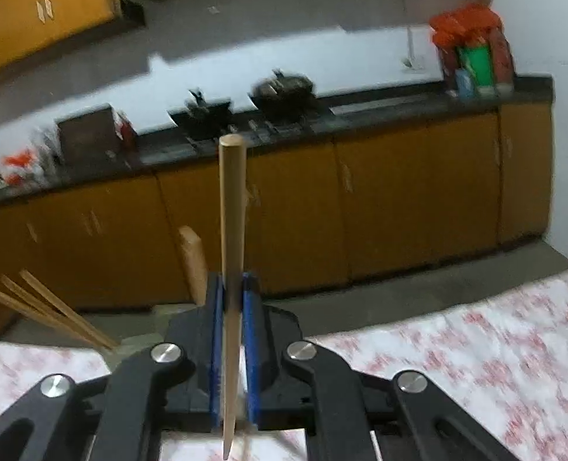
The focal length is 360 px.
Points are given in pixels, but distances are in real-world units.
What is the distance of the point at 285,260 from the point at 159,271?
596mm

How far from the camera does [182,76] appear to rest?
1807 millimetres

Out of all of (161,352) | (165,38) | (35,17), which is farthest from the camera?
(165,38)

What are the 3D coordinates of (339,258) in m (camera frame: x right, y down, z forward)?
(0.250, 0.128, 1.612)

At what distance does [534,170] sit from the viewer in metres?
1.455

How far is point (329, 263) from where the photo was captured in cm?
162.1

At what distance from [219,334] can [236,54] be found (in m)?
1.958

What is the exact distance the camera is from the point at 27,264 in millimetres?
1620

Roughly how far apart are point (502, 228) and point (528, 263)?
0.763 ft

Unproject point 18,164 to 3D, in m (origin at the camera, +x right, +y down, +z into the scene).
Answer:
(-1.713, -0.399, 1.846)

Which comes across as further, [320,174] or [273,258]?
[273,258]

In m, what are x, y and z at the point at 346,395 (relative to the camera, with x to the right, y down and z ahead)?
(0.014, 0.034, 0.069)

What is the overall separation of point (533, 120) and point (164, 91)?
6.460 feet

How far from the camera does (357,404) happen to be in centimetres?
6.6

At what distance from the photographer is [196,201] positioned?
1490mm

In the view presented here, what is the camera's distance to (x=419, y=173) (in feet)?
4.789

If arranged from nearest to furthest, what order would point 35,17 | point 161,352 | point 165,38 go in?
point 161,352 < point 35,17 < point 165,38

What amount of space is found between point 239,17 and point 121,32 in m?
0.678

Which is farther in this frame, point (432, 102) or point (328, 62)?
point (328, 62)

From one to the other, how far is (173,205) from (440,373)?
52.04 inches

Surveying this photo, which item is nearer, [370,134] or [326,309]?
[370,134]

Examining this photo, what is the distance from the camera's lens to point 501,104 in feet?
4.397

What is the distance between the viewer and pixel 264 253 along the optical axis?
1.593 metres
